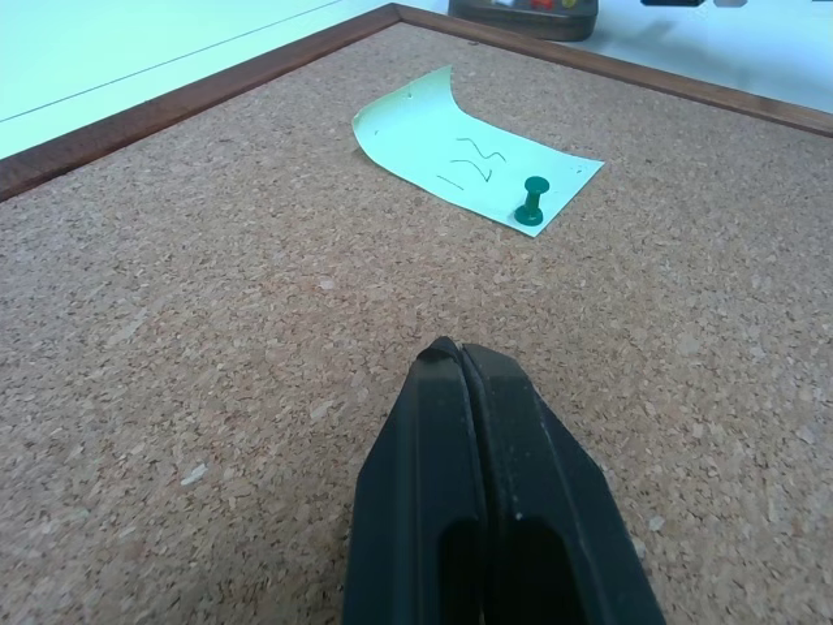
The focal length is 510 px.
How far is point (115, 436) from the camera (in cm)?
9.7
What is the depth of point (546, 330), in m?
0.12
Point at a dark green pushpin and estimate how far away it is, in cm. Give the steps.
Position in the image: (530, 201)
Edges: (526, 224), (541, 177)
Span in pixels = sqrt((541 - 526)**2 + (224 - 177)**2) = 49 px
Actual span ~ 1.4 cm
Depth = focal length * actual span / span in pixels = 510 * 1.4 / 49 = 14.6 cm
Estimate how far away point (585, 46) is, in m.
0.28
